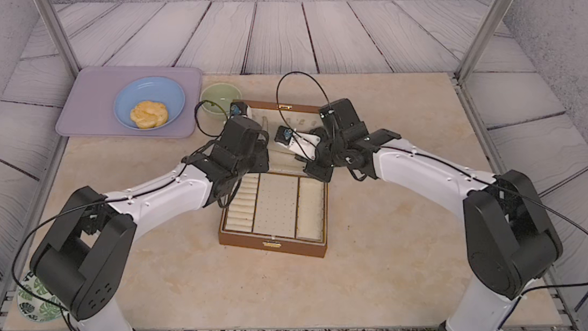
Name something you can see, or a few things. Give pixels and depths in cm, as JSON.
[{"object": "thin silver jewelry chain", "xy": [166, 244], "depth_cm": 90.3}, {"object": "lavender rectangular tray", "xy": [98, 87], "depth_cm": 120.8}, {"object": "yellow bread pastry", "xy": [147, 114], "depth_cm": 109.6}, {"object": "blue plate", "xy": [145, 87], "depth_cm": 119.0}]
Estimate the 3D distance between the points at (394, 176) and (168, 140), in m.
0.640
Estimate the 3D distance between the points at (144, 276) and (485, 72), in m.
1.058
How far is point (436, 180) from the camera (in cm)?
55.7
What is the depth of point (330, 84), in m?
1.218
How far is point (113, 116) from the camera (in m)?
1.103
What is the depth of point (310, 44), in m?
1.180
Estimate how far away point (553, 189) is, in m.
0.912
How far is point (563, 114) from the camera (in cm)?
87.9
